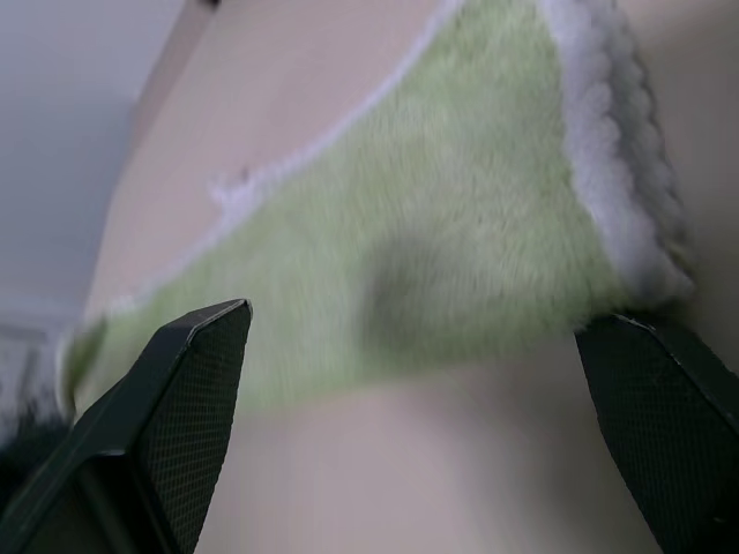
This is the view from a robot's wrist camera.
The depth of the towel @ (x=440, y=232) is 0.115 metres.
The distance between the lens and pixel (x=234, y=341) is 0.092 metres.
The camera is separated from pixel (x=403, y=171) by 0.132 metres.
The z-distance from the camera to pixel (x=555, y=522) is 0.089 metres.
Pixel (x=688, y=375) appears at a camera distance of 0.063 metres.
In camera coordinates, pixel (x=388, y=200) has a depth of 0.136 metres.
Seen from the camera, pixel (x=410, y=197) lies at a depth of 0.128 metres.
